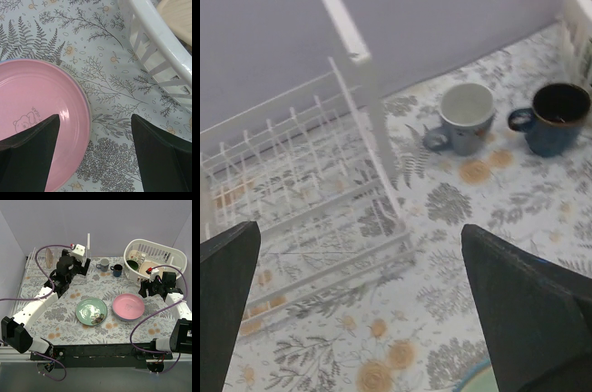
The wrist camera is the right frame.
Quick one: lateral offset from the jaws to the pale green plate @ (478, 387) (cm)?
12.0 centimeters to the right

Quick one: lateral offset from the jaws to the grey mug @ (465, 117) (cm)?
13.0 centimeters to the right

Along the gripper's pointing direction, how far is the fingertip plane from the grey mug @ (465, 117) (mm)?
275 millimeters

